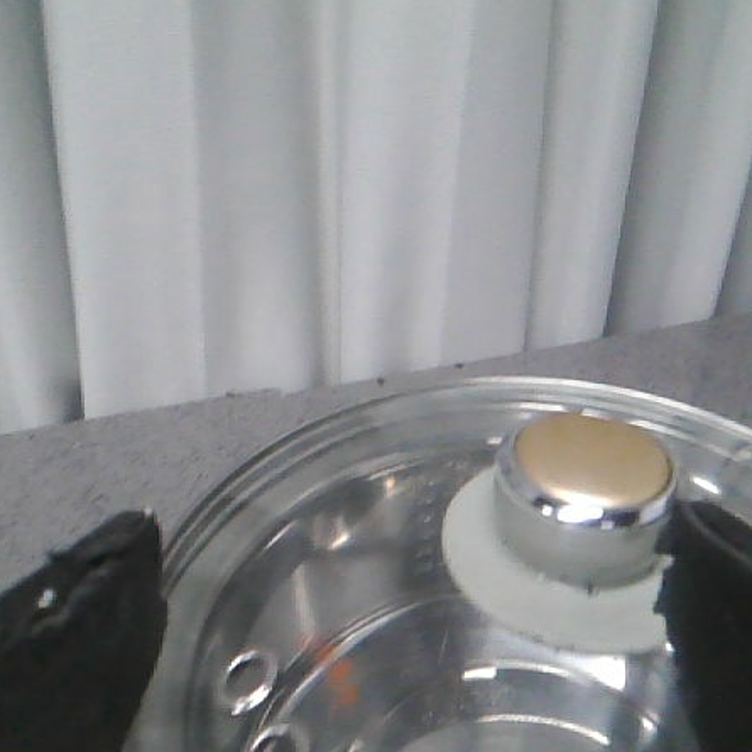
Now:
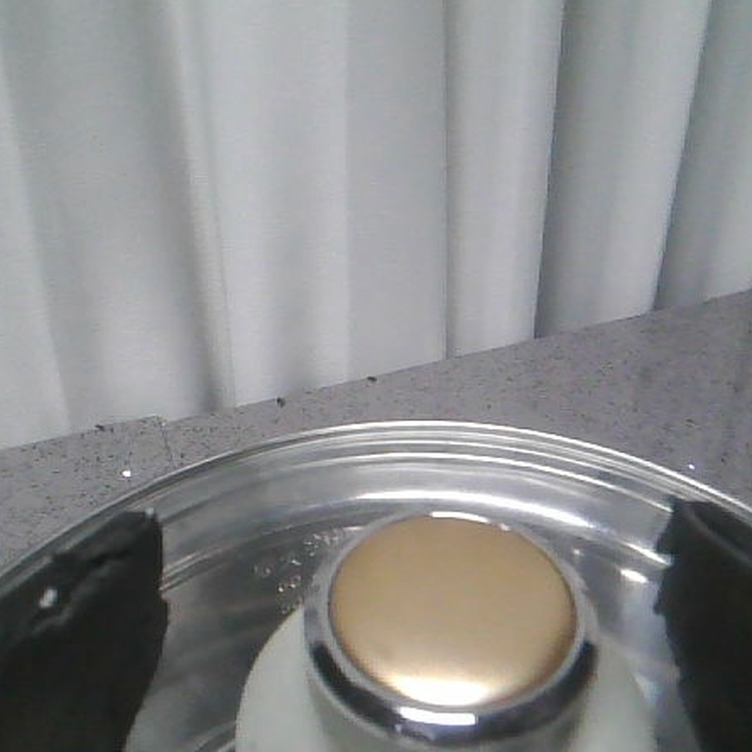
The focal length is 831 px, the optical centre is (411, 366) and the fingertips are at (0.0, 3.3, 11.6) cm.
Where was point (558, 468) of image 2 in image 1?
[637, 420]
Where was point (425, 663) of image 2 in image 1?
[575, 485]
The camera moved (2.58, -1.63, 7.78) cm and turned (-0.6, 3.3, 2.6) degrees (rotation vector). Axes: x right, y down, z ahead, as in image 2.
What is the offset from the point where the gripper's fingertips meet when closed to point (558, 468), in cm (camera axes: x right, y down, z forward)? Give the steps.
In image 1: (637, 420)
Lens distortion: small
Corrected for the turn = (637, 420) rotated by (0.6, -3.3, -2.6) degrees = (588, 401)
Shift in y = 401 - 468 = -67 px
Pixels from centre = 401 - 366 = 35 px
Depth = (focal length * move down - pixels from centre * move ahead) / shift = (831 * (-1.63) - 35 * 7.78) / (-67) = (-1354.53 - 272.3) / (-67) = -1626.83 / (-67) = 24.3 cm
Right of the camera = (x - centre x) * depth / focal length = (558 - 411) * 24.3 / 831 = 4.3 cm
Down from the camera = (y - centre y) * depth / focal length = (468 - 366) * 24.3 / 831 = 3.0 cm
From the fingertips = (right, down, depth) - fingertips = (4.3, 3.0, 24.3) - (0.0, 3.3, 11.6) = (4.3, -0.3, 12.7) cm
Would closing now pinch that exact spot? no
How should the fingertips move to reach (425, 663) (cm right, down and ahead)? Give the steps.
In image 1: (575, 485)
Lens distortion: small
Corrected for the turn = (575, 485) rotated by (0.6, -3.3, -2.6) degrees = (531, 469)
Shift in y = 469 - 663 = -194 px
Pixels from centre = 469 - 366 = 103 px
Depth = (focal length * move down - pixels from centre * move ahead) / shift = (831 * (-1.63) - 103 * 7.78) / (-194) = (-1354.53 - 801.34) / (-194) = -2155.87 / (-194) = 11.1 cm
Right of the camera = (x - centre x) * depth / focal length = (425 - 411) * 11.1 / 831 = 0.2 cm
Down from the camera = (y - centre y) * depth / focal length = (663 - 366) * 11.1 / 831 = 4.0 cm
From the fingertips = (right, down, depth) - fingertips = (0.2, 4.0, 11.1) - (0.0, 3.3, 11.6) = (0.2, 0.7, -0.5) cm
Would closing now pinch that exact spot? yes
